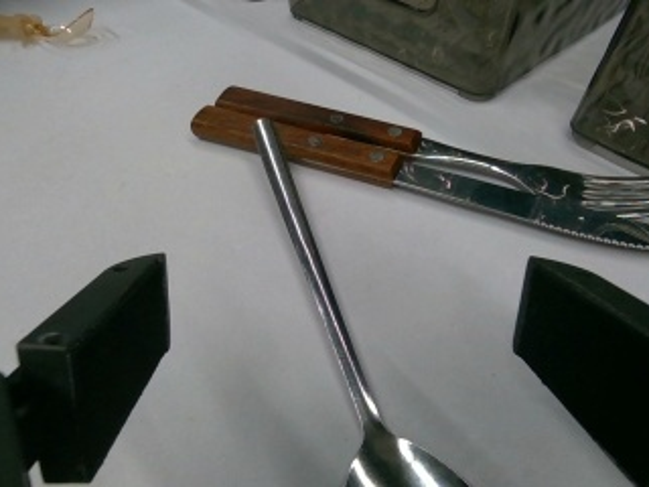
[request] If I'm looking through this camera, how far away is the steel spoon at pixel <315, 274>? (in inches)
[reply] 6.0
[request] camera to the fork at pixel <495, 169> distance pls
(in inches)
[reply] 7.0
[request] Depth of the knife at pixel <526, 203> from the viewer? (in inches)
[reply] 6.5
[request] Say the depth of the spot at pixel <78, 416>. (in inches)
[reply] 2.3
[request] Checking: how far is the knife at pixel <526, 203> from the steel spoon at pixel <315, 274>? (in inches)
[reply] 3.2
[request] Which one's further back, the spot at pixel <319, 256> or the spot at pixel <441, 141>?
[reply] spot at pixel <441, 141>
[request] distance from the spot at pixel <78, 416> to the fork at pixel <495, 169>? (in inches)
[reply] 6.5
